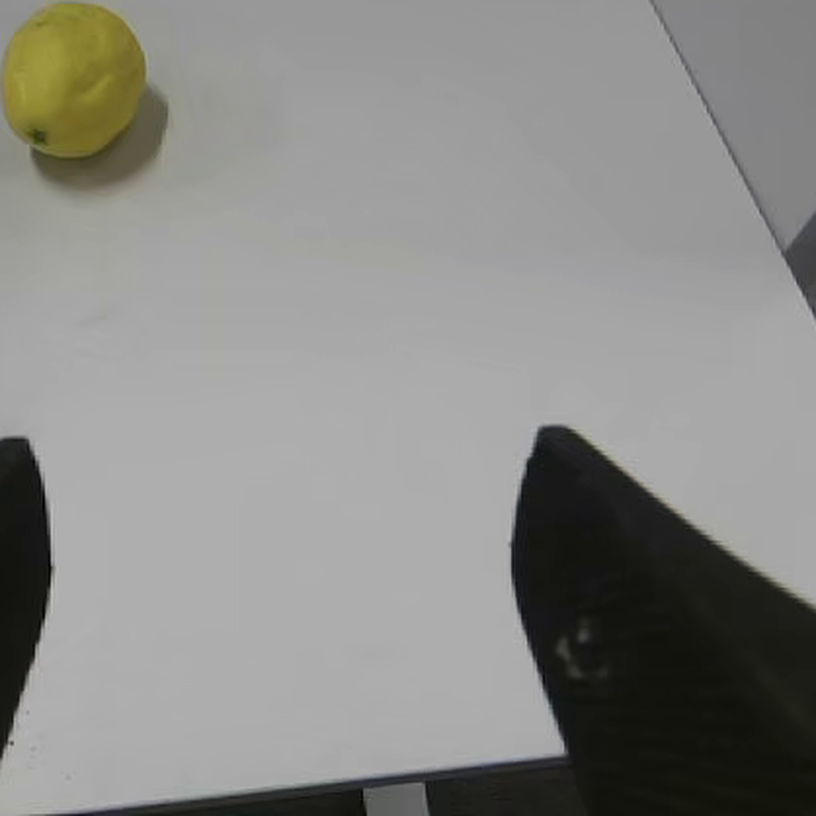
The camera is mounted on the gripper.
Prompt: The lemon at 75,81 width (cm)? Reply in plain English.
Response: It's about 6.2 centimetres across.

